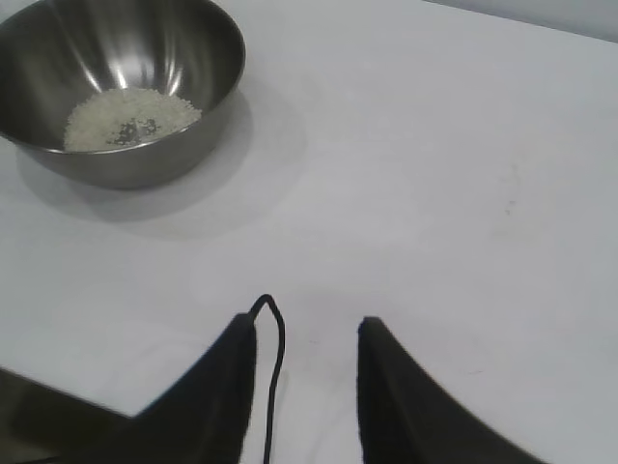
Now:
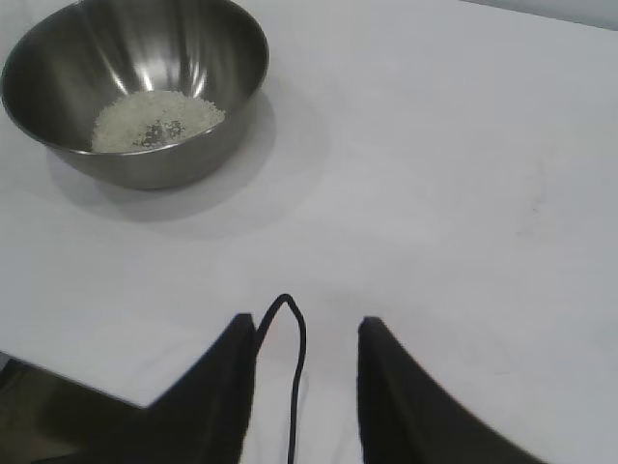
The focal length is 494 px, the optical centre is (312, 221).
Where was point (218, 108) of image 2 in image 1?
[195, 107]
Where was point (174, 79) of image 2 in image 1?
[149, 77]
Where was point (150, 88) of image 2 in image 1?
[124, 86]
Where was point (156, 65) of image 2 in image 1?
[131, 63]
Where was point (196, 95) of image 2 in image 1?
[172, 93]
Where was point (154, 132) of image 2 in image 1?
[128, 131]
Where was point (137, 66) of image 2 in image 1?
[111, 63]
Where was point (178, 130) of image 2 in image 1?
[153, 128]
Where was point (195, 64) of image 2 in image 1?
[171, 62]
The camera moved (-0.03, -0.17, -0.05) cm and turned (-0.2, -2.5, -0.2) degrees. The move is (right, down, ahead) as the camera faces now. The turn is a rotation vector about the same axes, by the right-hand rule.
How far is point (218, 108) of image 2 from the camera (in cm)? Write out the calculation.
In image 1: (195, 107)
Lens distortion: small
Without the rotation = (195, 107) rotated by (0.2, 2.5, 0.2) degrees = (218, 106)
Shift in y = 106 - 108 = -2 px, too small to triangulate
Depth ≈ 42.9 cm
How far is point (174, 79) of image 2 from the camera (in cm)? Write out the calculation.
In image 1: (149, 77)
Lens distortion: small
Without the rotation = (149, 77) rotated by (0.2, 2.5, 0.2) degrees = (173, 77)
Shift in y = 77 - 79 = -2 px, too small to triangulate
Depth ≈ 44.7 cm
